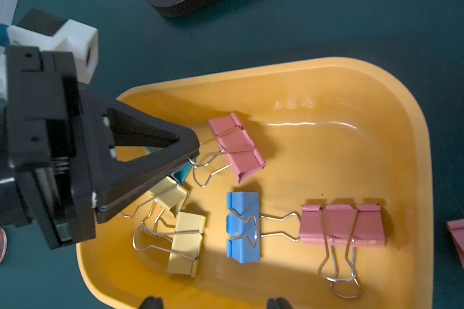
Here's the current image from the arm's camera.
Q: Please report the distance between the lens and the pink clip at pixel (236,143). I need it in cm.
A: ~22.1 cm
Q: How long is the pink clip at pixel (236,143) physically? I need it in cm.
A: ~5.4 cm
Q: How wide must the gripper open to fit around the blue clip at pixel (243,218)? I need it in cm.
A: ~2.7 cm
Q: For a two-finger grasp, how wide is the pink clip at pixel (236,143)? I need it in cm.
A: ~2.4 cm
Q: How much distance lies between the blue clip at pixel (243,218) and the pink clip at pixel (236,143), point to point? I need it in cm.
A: ~5.8 cm
